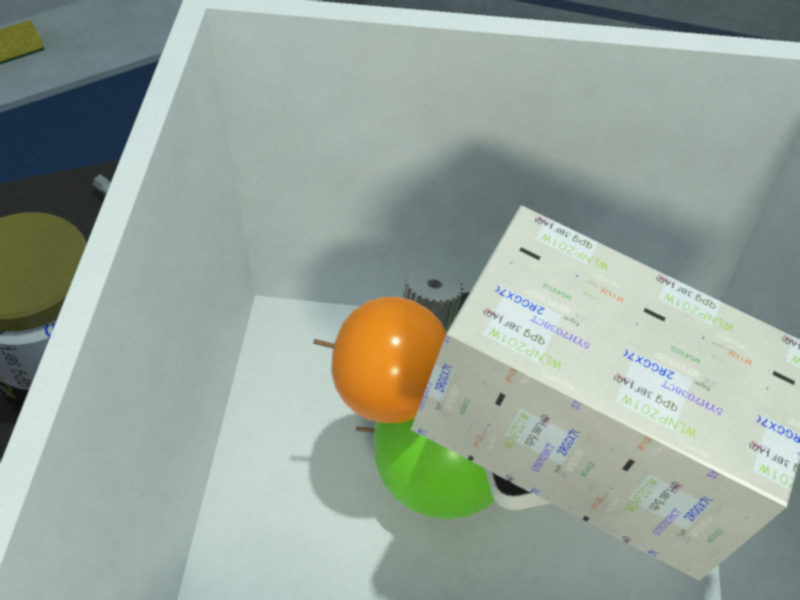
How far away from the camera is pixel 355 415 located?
58.1cm

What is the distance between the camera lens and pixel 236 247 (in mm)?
567

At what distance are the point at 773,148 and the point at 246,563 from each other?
0.337 m

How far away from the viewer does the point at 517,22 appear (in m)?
0.454

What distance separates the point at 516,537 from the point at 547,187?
186mm

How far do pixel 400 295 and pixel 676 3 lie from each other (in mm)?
1014

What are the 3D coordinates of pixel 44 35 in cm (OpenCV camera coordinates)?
(-65.8, -48.9, 186.9)

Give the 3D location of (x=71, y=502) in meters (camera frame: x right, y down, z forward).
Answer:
(-0.115, 0.071, 0.353)

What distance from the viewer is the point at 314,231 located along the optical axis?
57.5 centimetres

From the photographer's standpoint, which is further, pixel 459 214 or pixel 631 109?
pixel 459 214

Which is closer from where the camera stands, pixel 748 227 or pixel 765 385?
pixel 765 385

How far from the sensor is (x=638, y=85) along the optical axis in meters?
0.464

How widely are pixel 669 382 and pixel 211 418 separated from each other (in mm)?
277

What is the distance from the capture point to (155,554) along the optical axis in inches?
18.37

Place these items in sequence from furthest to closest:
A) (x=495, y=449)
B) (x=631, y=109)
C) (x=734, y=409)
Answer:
(x=631, y=109), (x=495, y=449), (x=734, y=409)

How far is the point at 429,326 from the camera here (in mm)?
463

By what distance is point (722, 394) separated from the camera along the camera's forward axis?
0.361m
